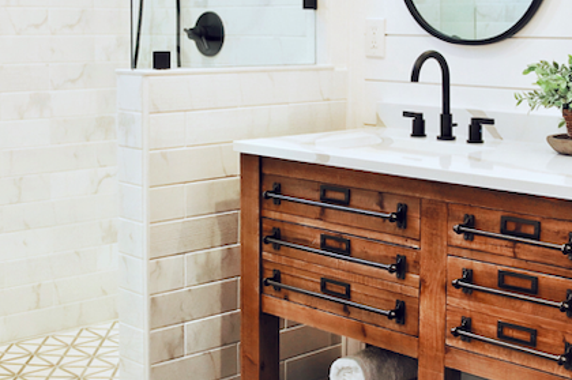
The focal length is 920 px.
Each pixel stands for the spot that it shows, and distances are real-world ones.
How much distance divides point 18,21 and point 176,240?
131cm

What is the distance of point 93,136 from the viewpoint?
12.4 ft

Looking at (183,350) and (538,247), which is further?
(183,350)

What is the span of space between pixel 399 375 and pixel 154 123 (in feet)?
3.27

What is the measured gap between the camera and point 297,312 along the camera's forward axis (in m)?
2.57

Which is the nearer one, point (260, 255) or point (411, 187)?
point (411, 187)

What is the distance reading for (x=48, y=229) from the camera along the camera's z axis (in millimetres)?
3701

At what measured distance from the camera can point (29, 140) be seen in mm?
3604

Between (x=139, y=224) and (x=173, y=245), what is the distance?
0.42ft

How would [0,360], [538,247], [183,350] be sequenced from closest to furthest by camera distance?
[538,247], [183,350], [0,360]

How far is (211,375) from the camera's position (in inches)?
114

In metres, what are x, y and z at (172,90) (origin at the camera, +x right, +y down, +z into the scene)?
(-0.33, -0.29, 2.68)

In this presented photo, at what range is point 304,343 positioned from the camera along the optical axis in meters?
3.13

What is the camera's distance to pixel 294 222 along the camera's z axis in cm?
255

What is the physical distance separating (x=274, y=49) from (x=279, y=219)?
673mm

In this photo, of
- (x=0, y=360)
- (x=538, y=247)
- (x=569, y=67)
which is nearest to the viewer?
(x=538, y=247)

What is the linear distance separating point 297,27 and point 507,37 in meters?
0.72

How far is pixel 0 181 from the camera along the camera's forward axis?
11.7 feet

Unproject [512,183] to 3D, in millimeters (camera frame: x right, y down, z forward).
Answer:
(492, -16, 2000)

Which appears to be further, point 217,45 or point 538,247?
point 217,45

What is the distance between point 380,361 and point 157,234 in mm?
733

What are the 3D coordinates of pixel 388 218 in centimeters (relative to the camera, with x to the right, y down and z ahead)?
(26, 7, 230)

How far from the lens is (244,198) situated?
2650 mm
